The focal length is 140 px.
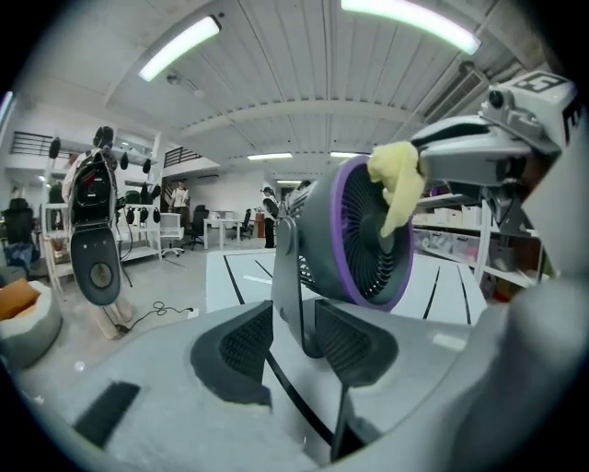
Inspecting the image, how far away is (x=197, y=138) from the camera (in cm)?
280.9

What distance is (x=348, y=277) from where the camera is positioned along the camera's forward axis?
9.3 cm

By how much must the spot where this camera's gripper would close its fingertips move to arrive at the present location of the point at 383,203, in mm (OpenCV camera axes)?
(93, -86, 31)

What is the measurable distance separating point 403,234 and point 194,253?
3514 millimetres

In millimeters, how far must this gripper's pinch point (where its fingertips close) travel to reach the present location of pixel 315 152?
4514

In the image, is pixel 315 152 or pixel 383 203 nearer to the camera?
pixel 383 203

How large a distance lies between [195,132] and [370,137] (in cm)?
406.9

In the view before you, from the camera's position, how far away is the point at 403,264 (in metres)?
0.146

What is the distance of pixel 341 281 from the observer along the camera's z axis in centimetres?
9.1

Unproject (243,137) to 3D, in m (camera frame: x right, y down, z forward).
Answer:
(-1.335, -2.445, 3.089)

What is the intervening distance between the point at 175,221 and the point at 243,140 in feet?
8.643

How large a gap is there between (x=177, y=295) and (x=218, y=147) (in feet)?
13.173

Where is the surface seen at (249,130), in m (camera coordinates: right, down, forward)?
(-1.062, -2.398, 2.774)

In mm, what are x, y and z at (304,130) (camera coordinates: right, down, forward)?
(216, -2337, 2783)

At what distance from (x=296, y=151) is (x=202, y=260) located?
384.0 centimetres

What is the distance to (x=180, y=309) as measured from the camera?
1125 mm

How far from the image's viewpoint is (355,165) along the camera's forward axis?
4.47 inches

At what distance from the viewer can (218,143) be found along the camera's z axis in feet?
10.517

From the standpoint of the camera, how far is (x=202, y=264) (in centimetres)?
228.4

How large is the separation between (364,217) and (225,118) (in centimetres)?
336.9

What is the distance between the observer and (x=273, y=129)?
2785mm
